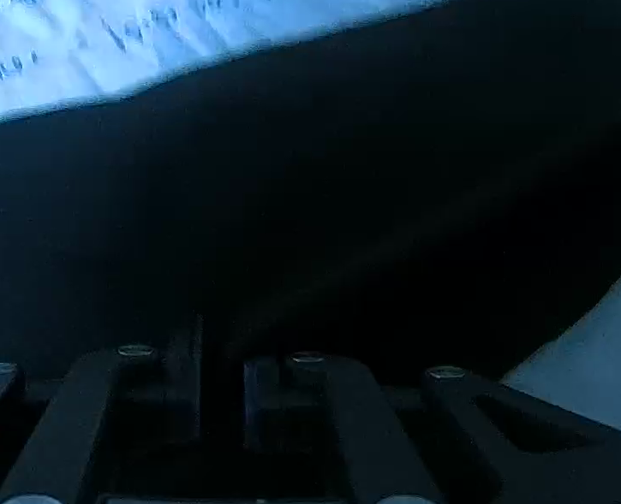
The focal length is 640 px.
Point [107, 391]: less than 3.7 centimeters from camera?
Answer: No.
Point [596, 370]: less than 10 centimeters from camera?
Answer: No.
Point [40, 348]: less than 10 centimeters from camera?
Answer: No.
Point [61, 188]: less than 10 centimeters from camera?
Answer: No.
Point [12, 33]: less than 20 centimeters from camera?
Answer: No.
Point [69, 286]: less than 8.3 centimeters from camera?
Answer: No.
